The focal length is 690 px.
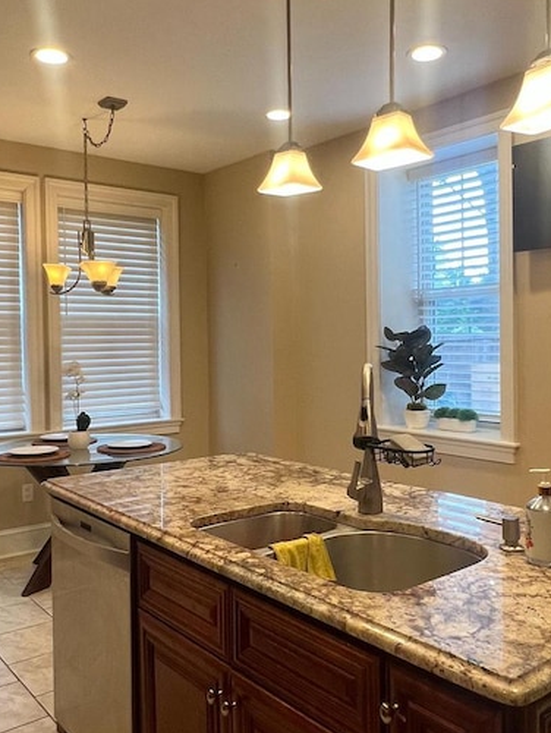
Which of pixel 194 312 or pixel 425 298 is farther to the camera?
pixel 194 312

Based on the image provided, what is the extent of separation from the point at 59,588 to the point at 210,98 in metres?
2.61

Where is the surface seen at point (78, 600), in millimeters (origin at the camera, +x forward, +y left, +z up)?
(2246, 635, -754)

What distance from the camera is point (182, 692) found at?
176cm

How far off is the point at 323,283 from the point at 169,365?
4.74 feet

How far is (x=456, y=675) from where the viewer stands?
1034 mm

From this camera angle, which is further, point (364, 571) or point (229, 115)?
point (229, 115)

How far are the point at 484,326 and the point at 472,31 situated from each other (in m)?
1.58

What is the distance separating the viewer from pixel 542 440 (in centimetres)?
335

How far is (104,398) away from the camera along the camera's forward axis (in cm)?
501

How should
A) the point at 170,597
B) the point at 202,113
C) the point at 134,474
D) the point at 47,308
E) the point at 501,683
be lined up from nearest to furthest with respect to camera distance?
the point at 501,683
the point at 170,597
the point at 134,474
the point at 202,113
the point at 47,308

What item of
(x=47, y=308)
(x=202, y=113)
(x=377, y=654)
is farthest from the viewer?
(x=47, y=308)

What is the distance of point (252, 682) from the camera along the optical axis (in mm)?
1502

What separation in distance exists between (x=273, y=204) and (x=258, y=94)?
45.5 inches

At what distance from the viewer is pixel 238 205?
5067 mm

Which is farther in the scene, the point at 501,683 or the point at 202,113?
the point at 202,113

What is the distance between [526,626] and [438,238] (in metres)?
3.24

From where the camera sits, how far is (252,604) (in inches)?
59.0

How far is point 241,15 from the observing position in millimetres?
2753

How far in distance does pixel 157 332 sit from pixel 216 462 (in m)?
2.70

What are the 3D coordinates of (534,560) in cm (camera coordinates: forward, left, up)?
(147, -56, -42)

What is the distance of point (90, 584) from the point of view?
2.16 m

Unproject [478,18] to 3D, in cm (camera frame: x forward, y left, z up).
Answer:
(279, -84, 143)
